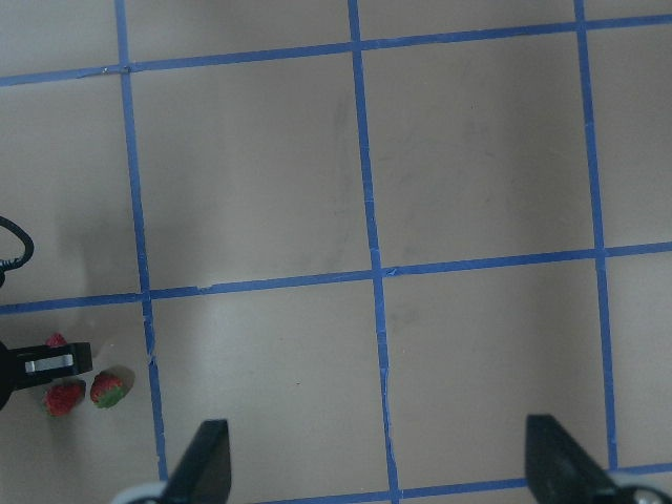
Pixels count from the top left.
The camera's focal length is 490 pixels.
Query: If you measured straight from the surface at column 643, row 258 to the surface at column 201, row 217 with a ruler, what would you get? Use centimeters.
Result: 46.8 cm
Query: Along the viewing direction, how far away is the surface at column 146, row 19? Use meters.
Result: 0.505 m
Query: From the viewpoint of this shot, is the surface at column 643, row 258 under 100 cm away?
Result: Yep
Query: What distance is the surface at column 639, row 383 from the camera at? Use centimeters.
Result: 51.8 cm
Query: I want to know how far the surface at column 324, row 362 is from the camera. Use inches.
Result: 20.3 in
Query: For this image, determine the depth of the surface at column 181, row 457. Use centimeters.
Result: 51.8 cm
